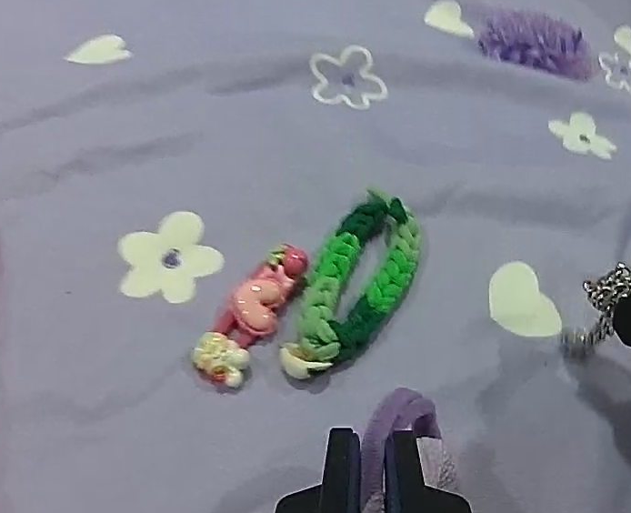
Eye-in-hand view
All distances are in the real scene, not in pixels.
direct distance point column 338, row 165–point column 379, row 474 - 17.2 cm
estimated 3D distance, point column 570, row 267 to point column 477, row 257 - 4.8 cm
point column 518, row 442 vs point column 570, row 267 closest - point column 518, row 442
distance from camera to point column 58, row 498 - 15.7 cm
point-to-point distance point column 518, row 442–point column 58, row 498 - 16.1 cm
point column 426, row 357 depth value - 20.5 cm
